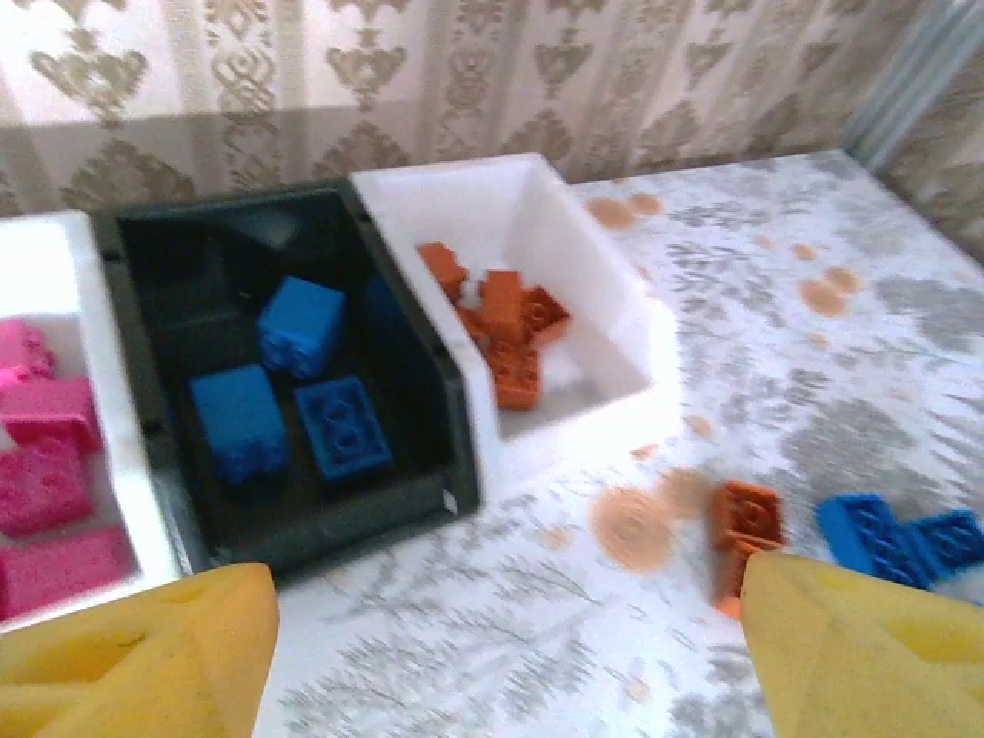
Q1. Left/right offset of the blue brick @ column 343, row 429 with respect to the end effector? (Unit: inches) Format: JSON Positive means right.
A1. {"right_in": -3.0}

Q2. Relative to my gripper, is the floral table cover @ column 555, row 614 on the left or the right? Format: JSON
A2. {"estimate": "right"}

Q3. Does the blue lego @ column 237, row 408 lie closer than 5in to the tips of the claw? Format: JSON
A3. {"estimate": false}

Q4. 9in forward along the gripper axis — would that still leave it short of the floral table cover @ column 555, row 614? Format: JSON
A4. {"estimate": false}

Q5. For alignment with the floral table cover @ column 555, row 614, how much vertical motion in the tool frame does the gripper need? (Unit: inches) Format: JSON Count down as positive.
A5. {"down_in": 6.0}

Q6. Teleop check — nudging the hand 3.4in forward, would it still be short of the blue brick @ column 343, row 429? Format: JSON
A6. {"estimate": true}

